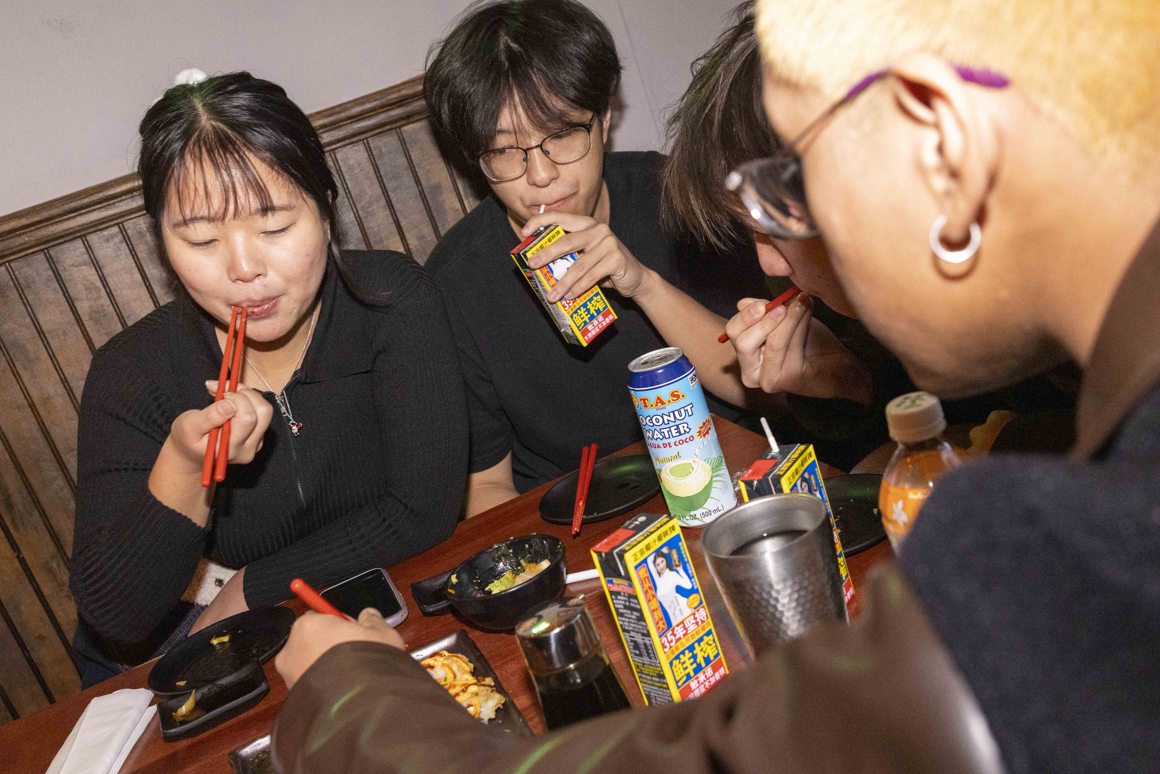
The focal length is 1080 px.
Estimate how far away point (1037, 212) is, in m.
0.56
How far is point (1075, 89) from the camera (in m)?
0.54
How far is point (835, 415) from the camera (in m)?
1.24
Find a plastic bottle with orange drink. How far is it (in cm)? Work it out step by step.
Location: (913, 461)
Endpoints: (896, 550), (927, 392)
Size in the image = √((927 - 896)² + (550 - 392)²) = 161 px
Real size ≈ 11.0 cm
Distance = focal length · real size / size in the image = 1080 · 11.0 / 161 = 73.8 cm
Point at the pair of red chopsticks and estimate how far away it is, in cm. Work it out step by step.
Location: (234, 374)
Endpoints: (207, 485), (244, 307)
Size in the image = √((244 - 207)² + (485 - 307)²) = 182 px
Real size ≈ 19.5 cm
Distance = focal length · real size / size in the image = 1080 · 19.5 / 182 = 115.7 cm
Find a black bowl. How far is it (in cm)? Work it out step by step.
Location: (490, 571)
Endpoints: (419, 606), (564, 562)
Size in the image = √((564 - 419)² + (606 - 562)²) = 152 px
Real size ≈ 13.9 cm
Distance = focal length · real size / size in the image = 1080 · 13.9 / 152 = 98.8 cm
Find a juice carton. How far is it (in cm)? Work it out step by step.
Location: (659, 608)
Endpoints: (631, 517), (689, 696)
Size in the image = √((689 - 631)² + (696 - 517)²) = 188 px
Real size ≈ 13.0 cm
Distance = focal length · real size / size in the image = 1080 · 13.0 / 188 = 74.7 cm
